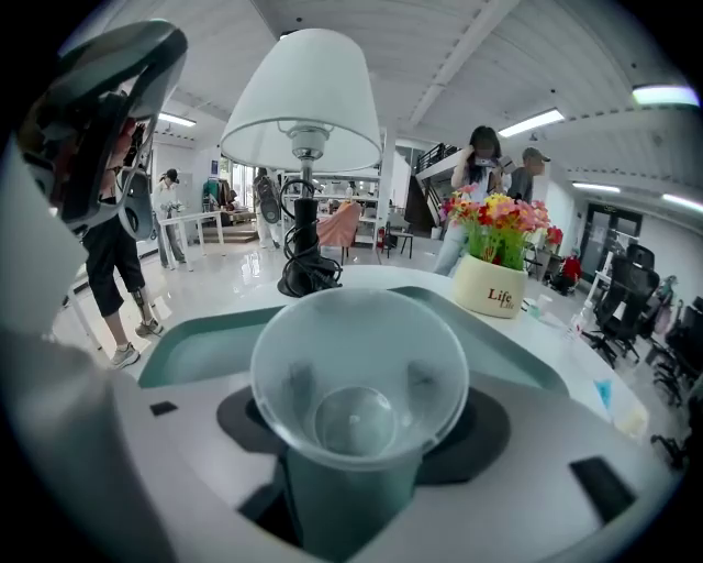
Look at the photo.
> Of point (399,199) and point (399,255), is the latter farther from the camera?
no
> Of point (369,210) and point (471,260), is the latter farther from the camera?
no
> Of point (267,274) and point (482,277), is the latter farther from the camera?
no
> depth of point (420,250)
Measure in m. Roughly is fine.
3.9m
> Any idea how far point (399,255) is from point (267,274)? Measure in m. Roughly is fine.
2.5m
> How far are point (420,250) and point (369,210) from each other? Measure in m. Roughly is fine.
1.6m
